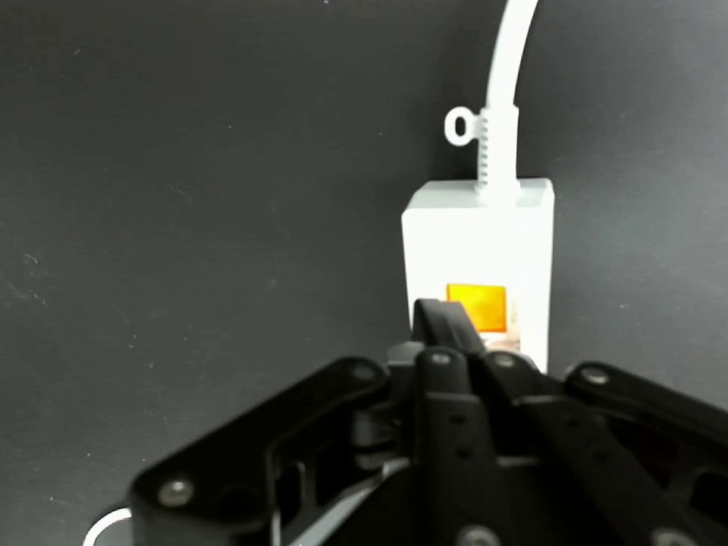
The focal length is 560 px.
Measured from the camera, the orange switch located at x=488, y=303 is 19.8 centimeters away.
Measured from the camera, the spot at x=388, y=285 is 25.7 centimeters away.
Measured from the camera, the spot at x=101, y=469 is 39.5 centimeters away.
Measured from the camera, the spot at x=593, y=105 is 19.9 centimeters away.
Measured from the camera, the spot at x=634, y=493 is 8.0 centimeters away.
Measured from the camera, the spot at x=208, y=365 is 31.6 centimeters away.
